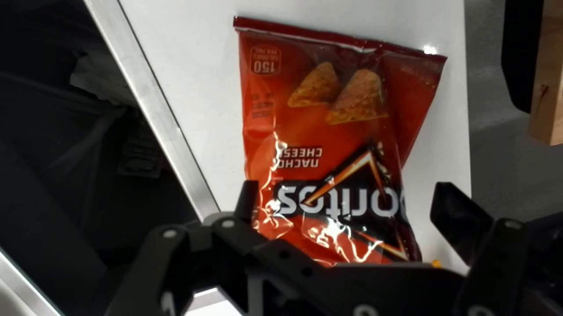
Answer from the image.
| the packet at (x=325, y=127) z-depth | 6.9 inches |
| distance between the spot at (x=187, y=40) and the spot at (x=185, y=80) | 1.0 inches |
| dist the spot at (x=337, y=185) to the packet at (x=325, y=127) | 1.3 inches |
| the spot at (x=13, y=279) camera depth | 10.4 inches |
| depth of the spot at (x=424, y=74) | 7.9 inches |
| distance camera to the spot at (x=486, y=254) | 3.6 inches |
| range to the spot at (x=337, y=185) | 7.0 inches |
